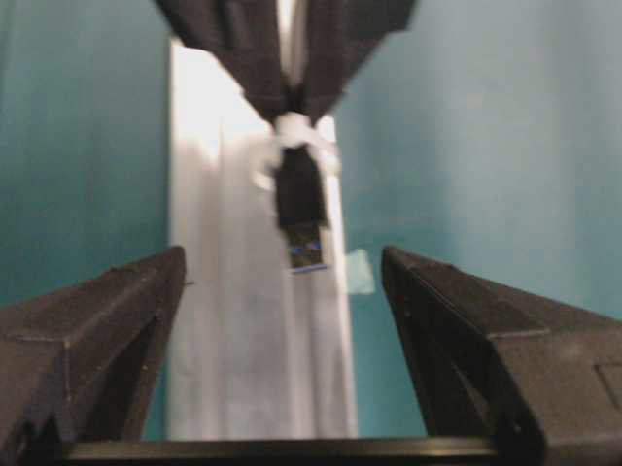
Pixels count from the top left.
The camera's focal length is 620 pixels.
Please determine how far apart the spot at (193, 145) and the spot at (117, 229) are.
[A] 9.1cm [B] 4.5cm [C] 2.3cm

B

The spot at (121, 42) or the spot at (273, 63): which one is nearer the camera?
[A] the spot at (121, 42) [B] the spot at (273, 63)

B

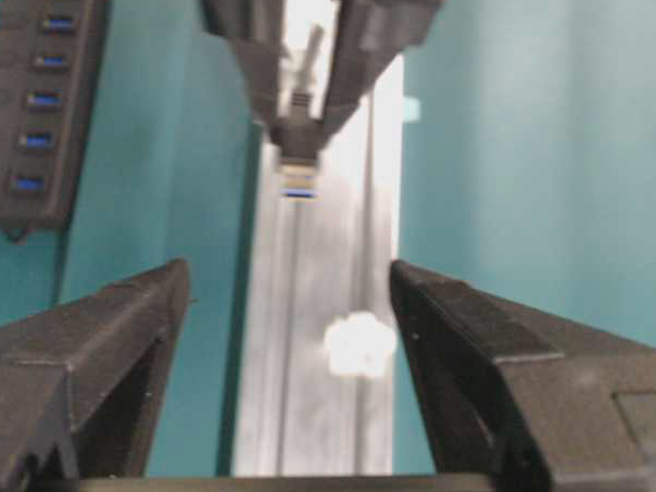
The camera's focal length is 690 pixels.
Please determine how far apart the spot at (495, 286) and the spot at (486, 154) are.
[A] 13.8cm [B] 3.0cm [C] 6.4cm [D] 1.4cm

C

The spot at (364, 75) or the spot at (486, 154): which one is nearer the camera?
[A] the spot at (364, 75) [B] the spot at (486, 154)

A

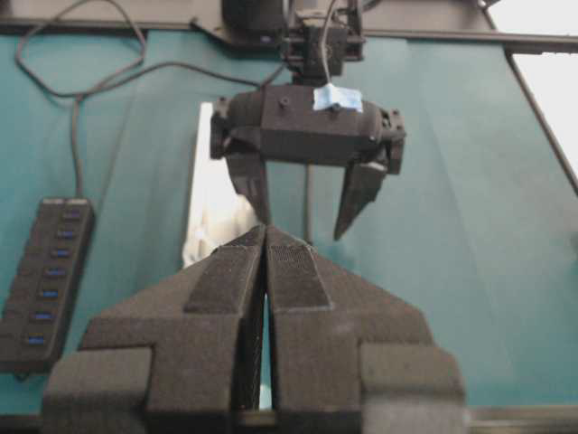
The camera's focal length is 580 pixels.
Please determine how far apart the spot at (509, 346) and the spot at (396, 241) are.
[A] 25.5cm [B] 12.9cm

B

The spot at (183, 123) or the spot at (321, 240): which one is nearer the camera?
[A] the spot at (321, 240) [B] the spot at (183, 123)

A

